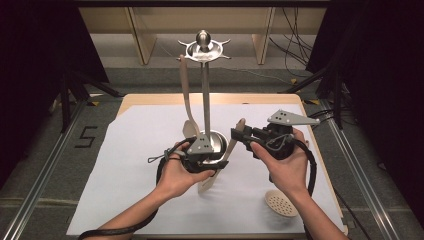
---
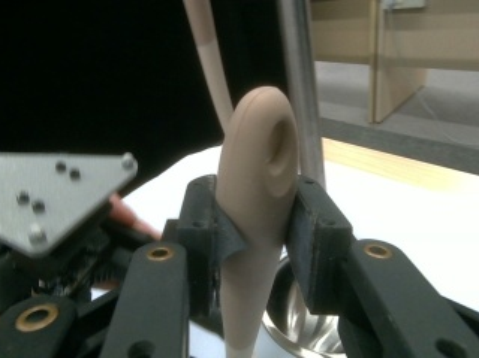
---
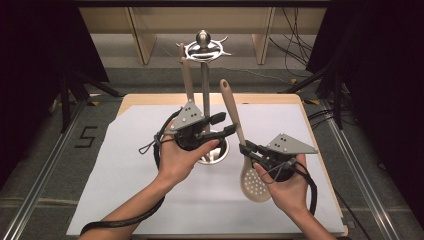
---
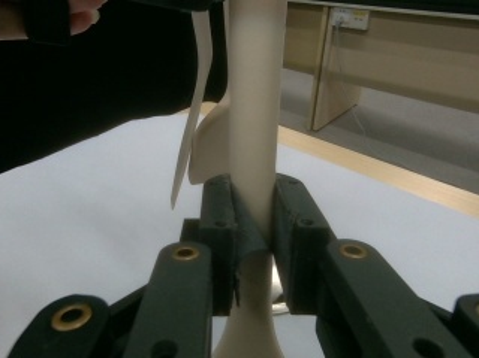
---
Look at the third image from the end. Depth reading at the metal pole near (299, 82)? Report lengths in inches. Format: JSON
{"value_in": 8.3}

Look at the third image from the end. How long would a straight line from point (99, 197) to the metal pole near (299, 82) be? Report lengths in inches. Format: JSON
{"value_in": 5.6}

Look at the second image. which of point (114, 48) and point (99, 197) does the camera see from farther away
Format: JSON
{"value": "point (114, 48)"}

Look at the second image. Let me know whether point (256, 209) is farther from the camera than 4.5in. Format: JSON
{"value": false}

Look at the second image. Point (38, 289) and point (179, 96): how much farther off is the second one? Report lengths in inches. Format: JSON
{"value_in": 40.0}

